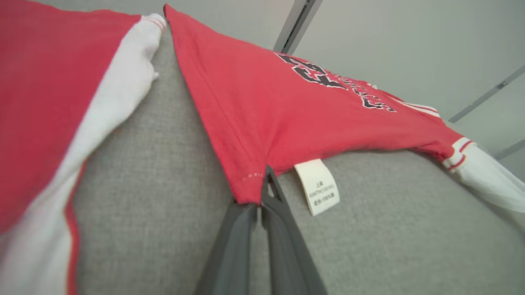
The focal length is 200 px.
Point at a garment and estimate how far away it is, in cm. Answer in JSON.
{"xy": [290, 114], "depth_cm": 14.7}
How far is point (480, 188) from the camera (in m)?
0.225
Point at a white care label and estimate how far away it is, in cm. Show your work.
Location: (320, 185)
Edges: (310, 160), (326, 209)
Span in pixels = √((326 − 310)² + (209 − 160)²) = 52 px
True span ≈ 3.2 cm
Distance from the camera = focal length × true span ÷ span in pixels = 200 × 3.2 ÷ 52 = 12.3 cm
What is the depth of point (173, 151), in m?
0.101
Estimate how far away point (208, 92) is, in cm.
12.4
